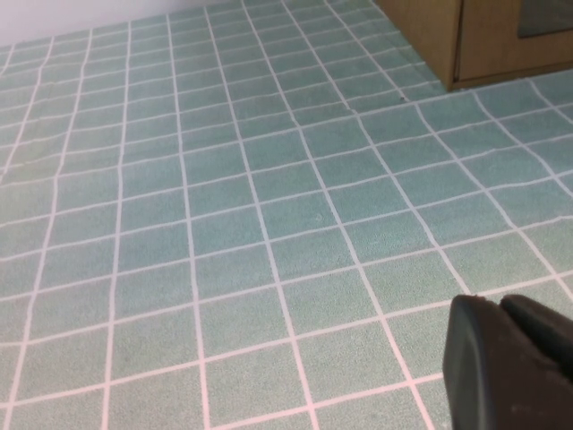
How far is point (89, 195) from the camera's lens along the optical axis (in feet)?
1.286

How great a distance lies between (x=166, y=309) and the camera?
0.979 feet

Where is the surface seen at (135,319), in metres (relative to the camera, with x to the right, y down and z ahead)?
(-0.082, 0.054, 0.296)

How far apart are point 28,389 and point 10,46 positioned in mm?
528

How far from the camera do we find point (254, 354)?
26.8 centimetres

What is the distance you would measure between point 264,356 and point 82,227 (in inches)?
6.73

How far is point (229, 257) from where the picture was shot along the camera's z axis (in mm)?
324

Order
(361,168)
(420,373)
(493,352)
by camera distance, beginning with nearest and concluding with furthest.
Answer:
(493,352) < (420,373) < (361,168)

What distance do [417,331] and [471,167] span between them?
5.62 inches

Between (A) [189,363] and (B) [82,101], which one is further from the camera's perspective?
(B) [82,101]

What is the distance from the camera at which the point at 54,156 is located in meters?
0.443

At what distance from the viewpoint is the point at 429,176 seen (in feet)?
1.182

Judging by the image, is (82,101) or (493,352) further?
(82,101)

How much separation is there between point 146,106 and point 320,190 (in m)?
0.213

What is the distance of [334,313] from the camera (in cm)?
28.1

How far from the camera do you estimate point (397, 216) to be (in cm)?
33.3

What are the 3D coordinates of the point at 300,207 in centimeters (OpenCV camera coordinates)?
(0.8, -0.8, 35.2)

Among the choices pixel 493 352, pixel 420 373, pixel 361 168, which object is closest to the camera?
pixel 493 352

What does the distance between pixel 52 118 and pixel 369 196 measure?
0.310 metres

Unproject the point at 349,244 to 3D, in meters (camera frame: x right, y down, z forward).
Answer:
(0.036, 0.014, 0.320)

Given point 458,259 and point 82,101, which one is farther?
point 82,101

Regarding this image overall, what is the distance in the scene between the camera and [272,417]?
241 mm

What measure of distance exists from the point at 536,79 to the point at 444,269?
0.228 metres
